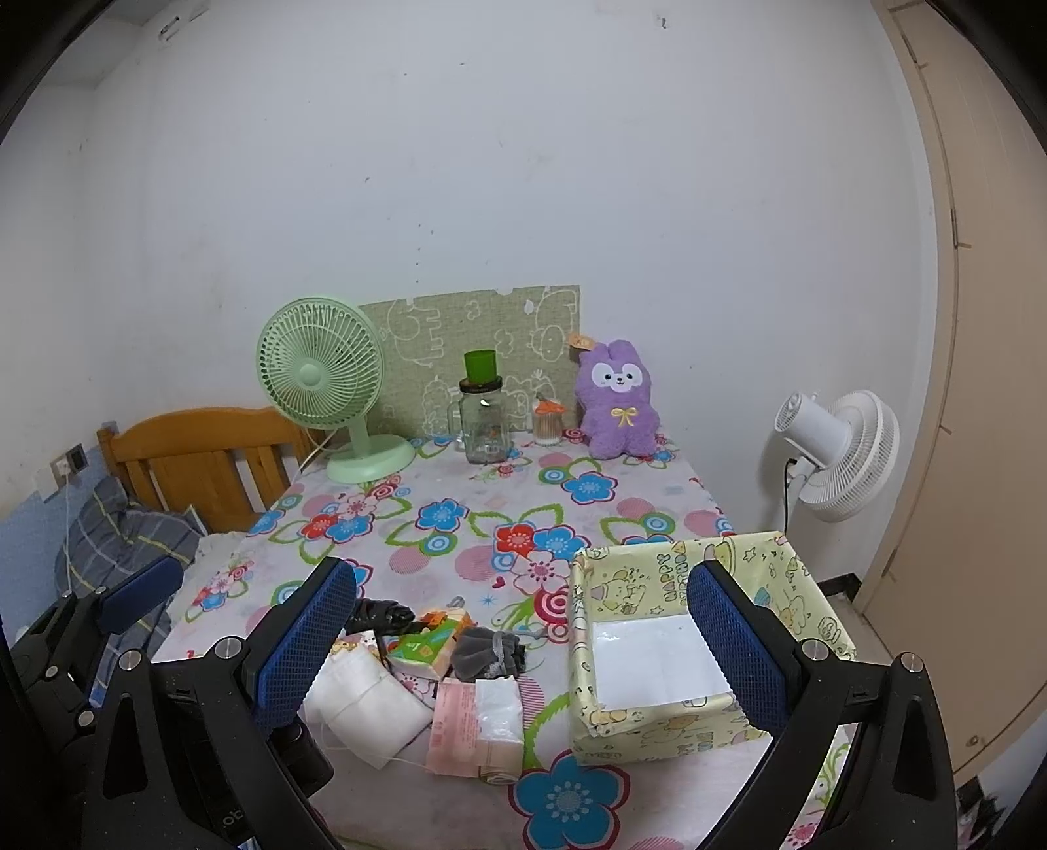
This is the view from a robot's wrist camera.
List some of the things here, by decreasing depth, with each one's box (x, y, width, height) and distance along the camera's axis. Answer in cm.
- wooden headboard: [98, 407, 214, 125]; 81.3 cm
- small orange lidded jar: [532, 399, 33, 47]; 70.5 cm
- purple plush toy: [575, 340, 85, 120]; 66.8 cm
- glass jar: [448, 377, 63, 87]; 65.7 cm
- white electric fan: [775, 390, 124, 132]; 59.1 cm
- green desk fan: [257, 298, 159, 186]; 52.5 cm
- yellow fabric storage box: [569, 532, 286, 232]; 32.3 cm
- white tissue pack: [302, 647, 131, 122]; 24.6 cm
- pink tissue pack: [426, 679, 97, 105]; 24.0 cm

